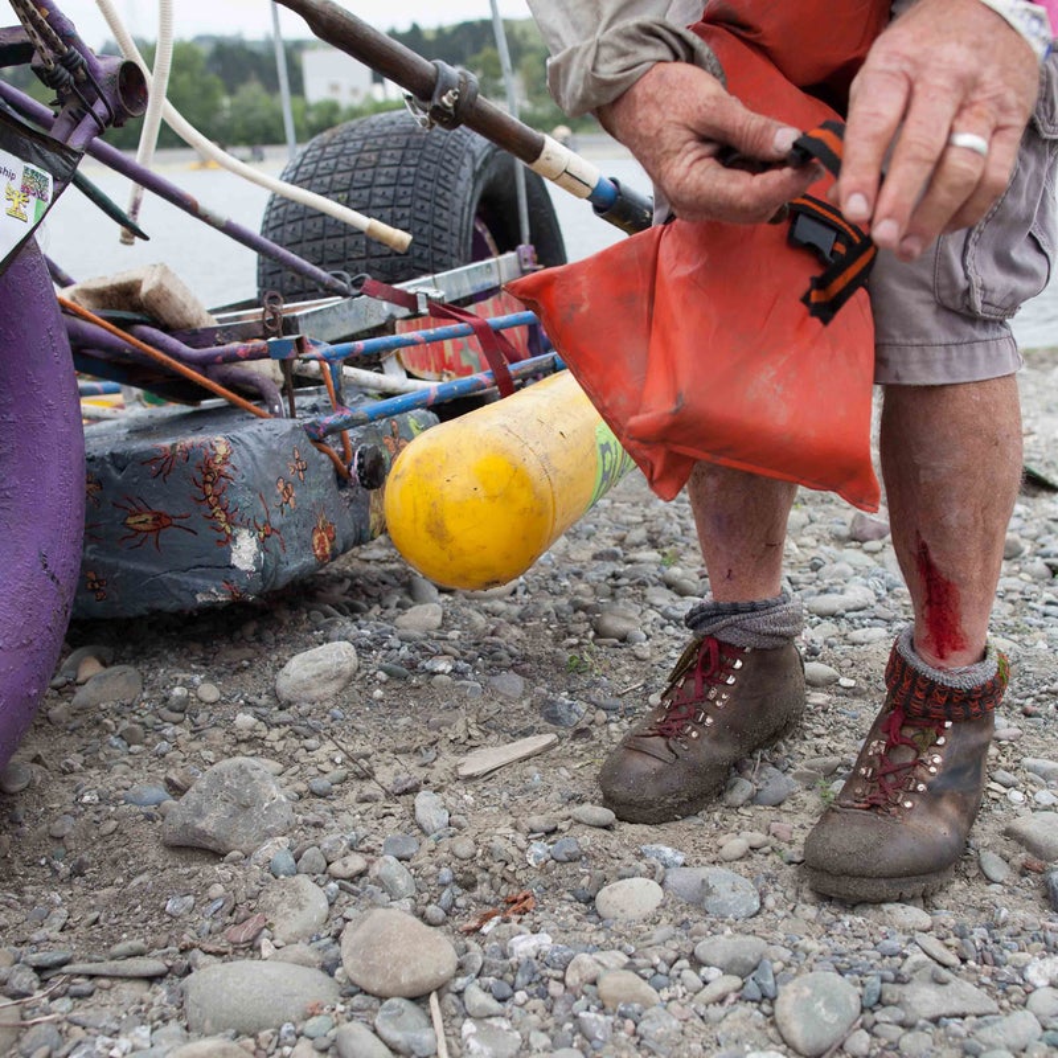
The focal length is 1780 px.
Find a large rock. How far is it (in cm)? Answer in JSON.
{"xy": [253, 996], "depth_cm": 140.1}
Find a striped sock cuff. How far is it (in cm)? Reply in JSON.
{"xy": [944, 684], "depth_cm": 157.6}
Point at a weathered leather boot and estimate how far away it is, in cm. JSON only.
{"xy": [907, 788], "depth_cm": 157.0}
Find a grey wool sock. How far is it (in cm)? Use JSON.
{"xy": [749, 622], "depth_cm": 172.2}
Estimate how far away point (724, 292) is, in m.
1.47
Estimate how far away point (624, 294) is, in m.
1.58
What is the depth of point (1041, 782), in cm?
169.5
